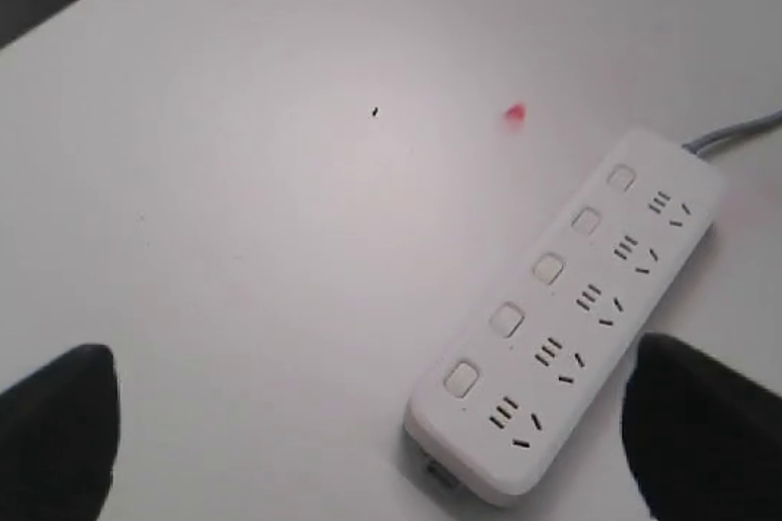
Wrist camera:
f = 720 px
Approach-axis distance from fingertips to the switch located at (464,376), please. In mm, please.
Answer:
~205 mm.
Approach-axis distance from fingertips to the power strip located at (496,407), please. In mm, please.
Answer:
~193 mm.
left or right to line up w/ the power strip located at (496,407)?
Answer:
Right.
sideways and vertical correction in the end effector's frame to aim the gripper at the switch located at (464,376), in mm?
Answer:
47 mm right, then 121 mm down.
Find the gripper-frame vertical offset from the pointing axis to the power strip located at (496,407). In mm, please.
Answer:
130 mm down.
